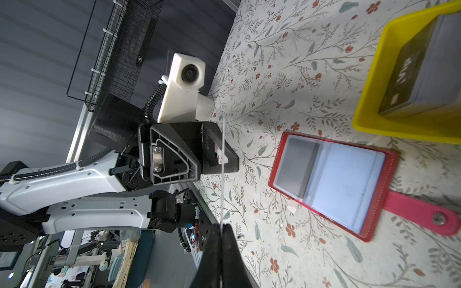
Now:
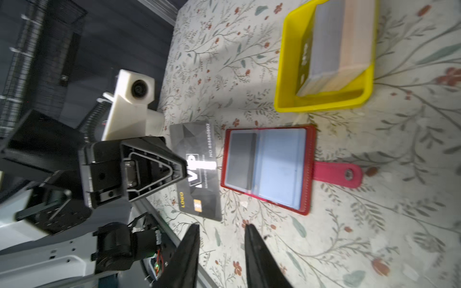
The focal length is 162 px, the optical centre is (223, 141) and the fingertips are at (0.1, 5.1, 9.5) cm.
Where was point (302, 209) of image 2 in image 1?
[363, 235]
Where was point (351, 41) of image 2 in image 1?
out of view
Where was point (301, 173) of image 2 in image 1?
[370, 198]
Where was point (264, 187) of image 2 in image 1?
[319, 200]
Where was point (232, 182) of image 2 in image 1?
[282, 185]
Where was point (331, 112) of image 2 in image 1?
[425, 142]
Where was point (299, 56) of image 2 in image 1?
[393, 70]
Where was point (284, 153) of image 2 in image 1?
[351, 173]
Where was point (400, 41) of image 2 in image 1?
out of view
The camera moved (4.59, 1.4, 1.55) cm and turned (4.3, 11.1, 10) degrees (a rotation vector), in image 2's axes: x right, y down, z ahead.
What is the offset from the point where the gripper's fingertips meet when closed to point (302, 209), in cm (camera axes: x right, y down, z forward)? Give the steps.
Same point in image 1: (363, 235)
Lens distortion: small
With the camera's turn undone = (363, 235) rotated by (-4.3, -11.1, -10) degrees = (332, 216)
Disparity in x = 332 - 302 = 30 px
Pixels from centre = 332 - 223 = 109 px
Depth = (focal length · move right - pixels from centre · move ahead) / disparity = (162 · 4.59 - 109 · 1.55) / 30 = (743.58 - 168.95) / 30 = 574.63 / 30 = 19.2 cm
Right of the camera ≈ 9.4 cm
Down from the camera ≈ 7.6 cm
From the fingertips = (right, down, depth) - fingertips = (9.4, 7.6, 19.2) - (0.1, 5.1, 9.5) = (9.3, 2.5, 9.7) cm
Between the fingers? no
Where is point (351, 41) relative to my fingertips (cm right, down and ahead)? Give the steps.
Same point in image 1: out of view, so can't triangulate
Depth ≈ 15.3 cm
Right of the camera ≈ 12.2 cm
Down from the camera ≈ -8.8 cm
From the fingertips = (right, down, depth) - fingertips = (12.2, -8.8, 15.3) - (0.1, 5.1, 9.5) = (12.1, -13.9, 5.8) cm
Between the fingers? no
